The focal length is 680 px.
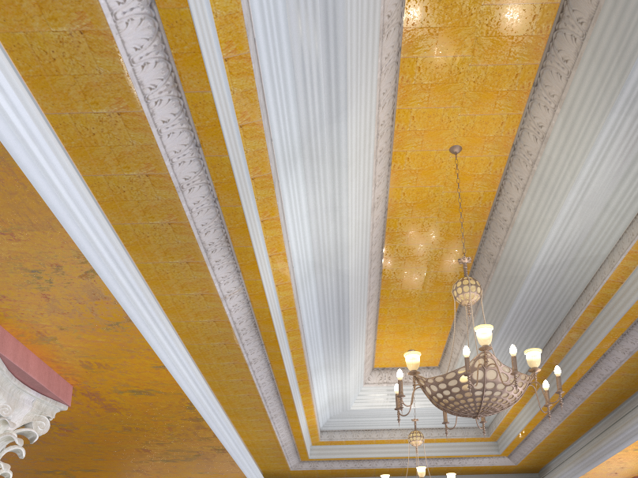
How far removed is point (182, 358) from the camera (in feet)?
14.9

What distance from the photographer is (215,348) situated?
5.59 metres

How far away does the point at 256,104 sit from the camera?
369 cm

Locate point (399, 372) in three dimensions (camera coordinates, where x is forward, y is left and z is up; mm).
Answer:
(4223, -514, -836)

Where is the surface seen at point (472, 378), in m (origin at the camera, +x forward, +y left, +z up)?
(4.03, -0.94, -0.83)

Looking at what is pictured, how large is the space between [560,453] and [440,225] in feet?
15.5

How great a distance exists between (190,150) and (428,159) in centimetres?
233

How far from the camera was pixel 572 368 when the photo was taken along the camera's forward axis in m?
6.39

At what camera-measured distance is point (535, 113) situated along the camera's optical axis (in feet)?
15.9

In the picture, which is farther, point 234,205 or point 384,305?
point 384,305

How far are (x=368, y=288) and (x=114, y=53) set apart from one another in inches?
162

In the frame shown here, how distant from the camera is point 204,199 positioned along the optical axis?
3936 mm

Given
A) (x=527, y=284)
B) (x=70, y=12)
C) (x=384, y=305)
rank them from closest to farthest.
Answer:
(x=70, y=12)
(x=527, y=284)
(x=384, y=305)

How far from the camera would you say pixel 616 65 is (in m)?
4.04

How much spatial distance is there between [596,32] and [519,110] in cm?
93

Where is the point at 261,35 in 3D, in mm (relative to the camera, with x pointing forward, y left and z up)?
(3589, 270, 943)

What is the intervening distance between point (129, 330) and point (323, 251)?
6.58ft

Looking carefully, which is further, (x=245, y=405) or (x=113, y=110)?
(x=245, y=405)

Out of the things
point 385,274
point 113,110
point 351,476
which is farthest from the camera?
point 351,476

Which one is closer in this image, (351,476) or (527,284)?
(527,284)

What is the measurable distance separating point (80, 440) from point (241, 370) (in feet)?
5.29

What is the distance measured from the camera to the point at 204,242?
4.23 meters

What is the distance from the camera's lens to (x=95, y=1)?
2.79 meters
